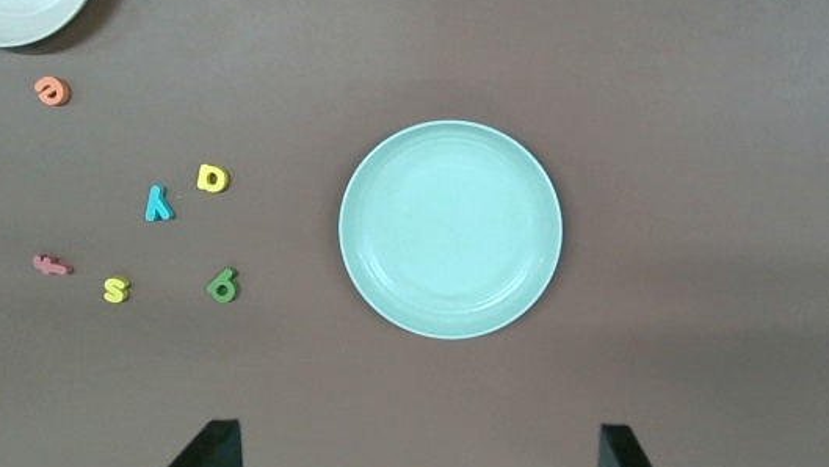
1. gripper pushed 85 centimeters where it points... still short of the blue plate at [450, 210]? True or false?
false
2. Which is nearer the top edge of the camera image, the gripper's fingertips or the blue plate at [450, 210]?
the blue plate at [450, 210]
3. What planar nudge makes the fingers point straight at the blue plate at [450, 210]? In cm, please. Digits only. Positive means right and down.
[+0.0, -2.0]
